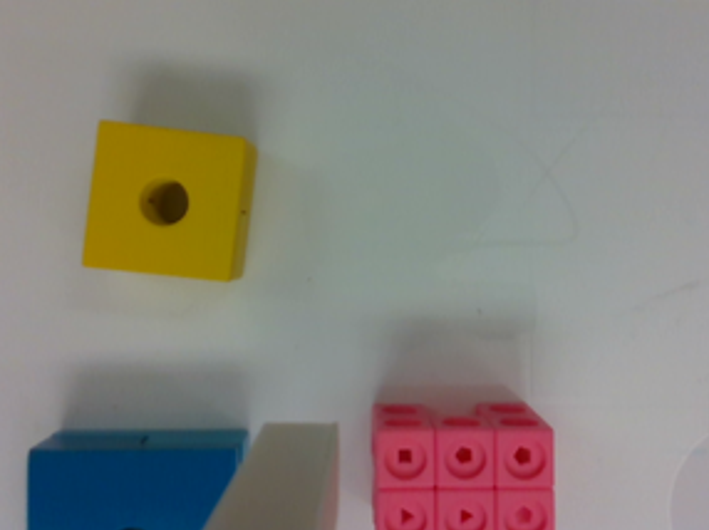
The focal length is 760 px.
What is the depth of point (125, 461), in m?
0.25
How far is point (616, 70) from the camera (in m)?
0.28
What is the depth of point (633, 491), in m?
0.28
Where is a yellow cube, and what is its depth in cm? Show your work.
Pixel: (172, 191)
Endpoints: (161, 272), (178, 132)
Size in pixels = √((178 - 161)² + (272 - 132)²) = 141 px
Real size ≈ 4.7 cm
Depth = focal length × real size / size in pixels = 760 × 4.7 / 141 = 25.3 cm
